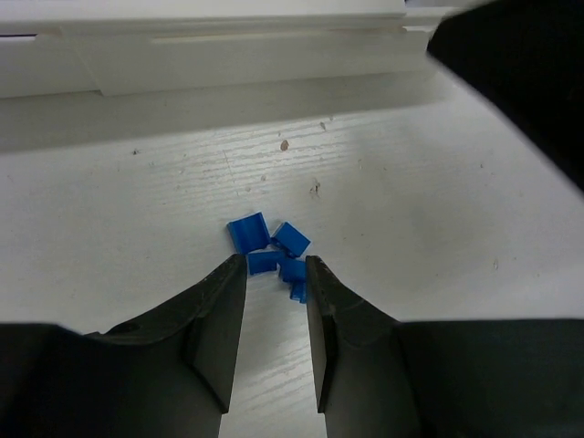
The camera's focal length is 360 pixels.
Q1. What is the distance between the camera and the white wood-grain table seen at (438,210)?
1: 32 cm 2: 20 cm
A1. 2: 20 cm

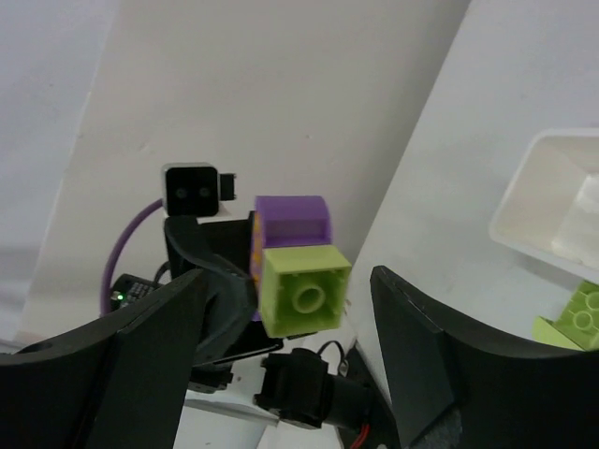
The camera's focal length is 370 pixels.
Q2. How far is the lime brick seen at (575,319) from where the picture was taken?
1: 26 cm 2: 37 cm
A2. 1: 26 cm

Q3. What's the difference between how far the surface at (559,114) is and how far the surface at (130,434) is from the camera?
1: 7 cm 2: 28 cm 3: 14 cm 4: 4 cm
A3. 2: 28 cm

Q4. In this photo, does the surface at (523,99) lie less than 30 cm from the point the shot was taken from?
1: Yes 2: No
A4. 2: No

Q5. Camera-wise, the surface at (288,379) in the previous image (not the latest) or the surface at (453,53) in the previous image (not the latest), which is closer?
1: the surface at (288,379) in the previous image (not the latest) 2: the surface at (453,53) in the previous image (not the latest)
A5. 2: the surface at (453,53) in the previous image (not the latest)

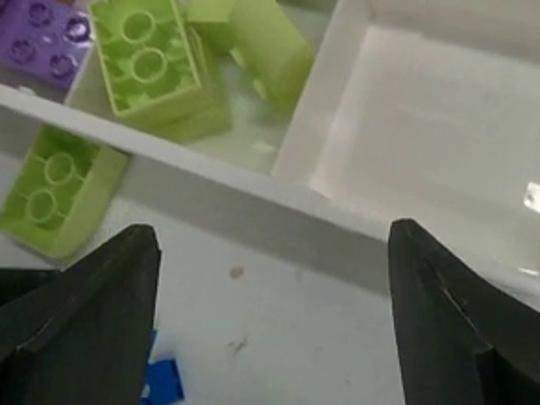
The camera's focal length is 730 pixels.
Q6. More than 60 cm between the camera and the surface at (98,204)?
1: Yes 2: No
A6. 2: No

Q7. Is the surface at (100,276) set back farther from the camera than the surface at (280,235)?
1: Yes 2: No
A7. 2: No

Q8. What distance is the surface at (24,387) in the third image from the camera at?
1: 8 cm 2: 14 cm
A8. 1: 8 cm

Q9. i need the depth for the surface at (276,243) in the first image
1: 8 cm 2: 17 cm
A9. 2: 17 cm

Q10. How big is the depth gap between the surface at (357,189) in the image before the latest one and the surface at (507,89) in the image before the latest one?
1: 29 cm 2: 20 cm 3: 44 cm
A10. 1: 29 cm

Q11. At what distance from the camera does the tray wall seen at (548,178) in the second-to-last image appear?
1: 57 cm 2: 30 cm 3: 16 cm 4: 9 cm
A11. 2: 30 cm

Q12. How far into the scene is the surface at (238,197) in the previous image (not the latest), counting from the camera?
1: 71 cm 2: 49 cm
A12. 1: 71 cm

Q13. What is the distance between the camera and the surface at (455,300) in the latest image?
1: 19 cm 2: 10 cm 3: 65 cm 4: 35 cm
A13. 2: 10 cm

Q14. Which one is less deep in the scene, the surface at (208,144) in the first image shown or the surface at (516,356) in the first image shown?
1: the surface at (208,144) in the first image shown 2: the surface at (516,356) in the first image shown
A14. 2: the surface at (516,356) in the first image shown

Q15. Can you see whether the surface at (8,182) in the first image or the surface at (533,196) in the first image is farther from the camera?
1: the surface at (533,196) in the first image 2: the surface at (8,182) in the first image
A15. 1: the surface at (533,196) in the first image

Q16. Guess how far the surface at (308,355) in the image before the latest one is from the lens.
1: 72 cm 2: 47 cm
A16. 2: 47 cm

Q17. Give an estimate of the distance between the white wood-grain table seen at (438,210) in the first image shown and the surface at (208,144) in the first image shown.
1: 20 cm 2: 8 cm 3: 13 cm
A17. 3: 13 cm

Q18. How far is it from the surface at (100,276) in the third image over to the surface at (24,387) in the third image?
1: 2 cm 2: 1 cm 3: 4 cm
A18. 3: 4 cm

